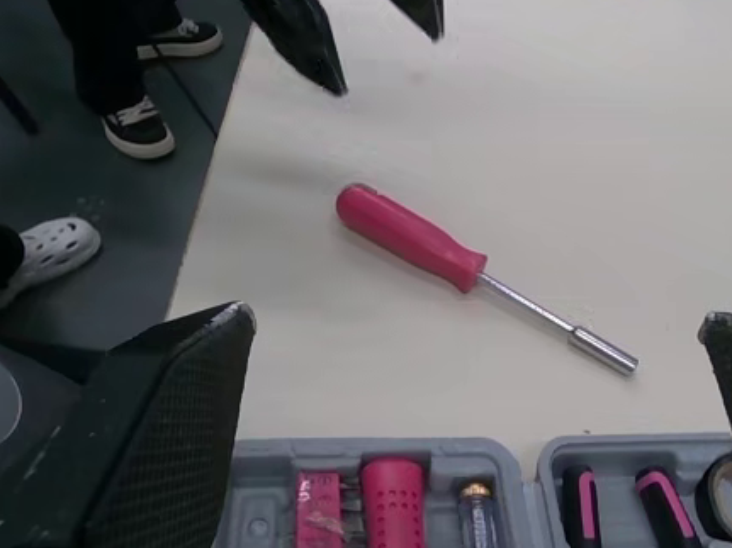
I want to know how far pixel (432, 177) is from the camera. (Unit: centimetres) 38.9
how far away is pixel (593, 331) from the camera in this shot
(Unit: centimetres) 32.0
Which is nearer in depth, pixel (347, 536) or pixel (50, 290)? pixel (347, 536)
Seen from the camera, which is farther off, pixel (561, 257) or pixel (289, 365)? pixel (561, 257)
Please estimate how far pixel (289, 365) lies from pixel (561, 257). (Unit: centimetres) 15.9
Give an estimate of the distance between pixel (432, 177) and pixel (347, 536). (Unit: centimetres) 22.0
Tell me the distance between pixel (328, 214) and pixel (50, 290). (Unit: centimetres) 98.4
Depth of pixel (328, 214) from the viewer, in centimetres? 36.2
